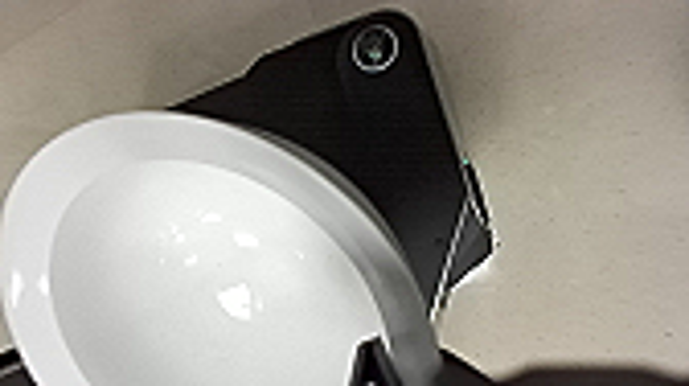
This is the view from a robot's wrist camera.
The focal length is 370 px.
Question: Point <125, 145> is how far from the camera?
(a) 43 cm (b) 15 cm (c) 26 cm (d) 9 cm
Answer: b

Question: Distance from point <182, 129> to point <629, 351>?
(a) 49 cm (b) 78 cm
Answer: b

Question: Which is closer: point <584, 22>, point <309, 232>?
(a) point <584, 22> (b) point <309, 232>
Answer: b

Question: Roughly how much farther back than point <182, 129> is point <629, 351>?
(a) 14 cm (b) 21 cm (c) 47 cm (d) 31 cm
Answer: c

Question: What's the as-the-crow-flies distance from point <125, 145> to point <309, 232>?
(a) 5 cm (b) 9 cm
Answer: b

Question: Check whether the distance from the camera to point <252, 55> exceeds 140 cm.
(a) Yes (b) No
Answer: b

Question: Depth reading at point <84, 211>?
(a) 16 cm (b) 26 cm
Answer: a

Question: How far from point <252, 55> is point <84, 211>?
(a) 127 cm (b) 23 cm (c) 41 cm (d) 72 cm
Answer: d

